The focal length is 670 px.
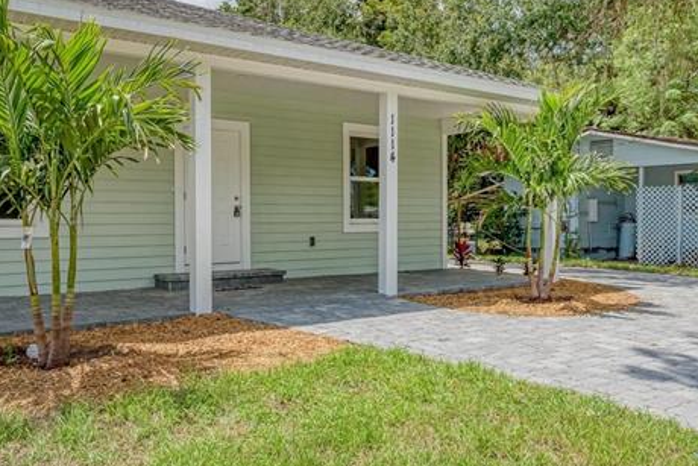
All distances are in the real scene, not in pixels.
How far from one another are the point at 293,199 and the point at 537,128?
3681 millimetres

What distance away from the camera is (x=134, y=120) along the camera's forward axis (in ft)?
14.0

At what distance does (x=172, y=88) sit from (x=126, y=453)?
2842mm

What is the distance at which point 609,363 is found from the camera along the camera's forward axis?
5109mm

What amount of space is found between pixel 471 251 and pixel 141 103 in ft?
33.5

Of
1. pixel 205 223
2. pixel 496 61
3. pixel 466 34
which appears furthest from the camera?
pixel 466 34

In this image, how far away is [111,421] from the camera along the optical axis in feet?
11.6

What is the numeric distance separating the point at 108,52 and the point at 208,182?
164 cm

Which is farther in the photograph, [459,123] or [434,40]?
[434,40]

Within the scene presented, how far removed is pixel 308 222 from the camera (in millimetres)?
9980

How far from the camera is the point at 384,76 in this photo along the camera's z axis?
7.97 m

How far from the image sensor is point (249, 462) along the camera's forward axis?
9.78 ft

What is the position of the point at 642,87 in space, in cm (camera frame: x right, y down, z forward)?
(803, -404, 1894)

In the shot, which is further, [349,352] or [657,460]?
[349,352]

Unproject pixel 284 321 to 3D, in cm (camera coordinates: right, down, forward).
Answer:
(-64, 84, 646)

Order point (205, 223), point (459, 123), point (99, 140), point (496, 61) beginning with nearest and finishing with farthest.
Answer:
1. point (99, 140)
2. point (205, 223)
3. point (459, 123)
4. point (496, 61)

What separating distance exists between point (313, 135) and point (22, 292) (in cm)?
455

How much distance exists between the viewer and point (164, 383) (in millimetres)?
4182

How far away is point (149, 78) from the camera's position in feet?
15.0

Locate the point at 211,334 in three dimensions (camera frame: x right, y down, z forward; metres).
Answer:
(-1.20, 0.87, 5.77)

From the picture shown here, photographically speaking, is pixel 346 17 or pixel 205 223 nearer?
pixel 205 223

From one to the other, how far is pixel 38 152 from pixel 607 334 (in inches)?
197

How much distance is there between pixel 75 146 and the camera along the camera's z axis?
430 cm
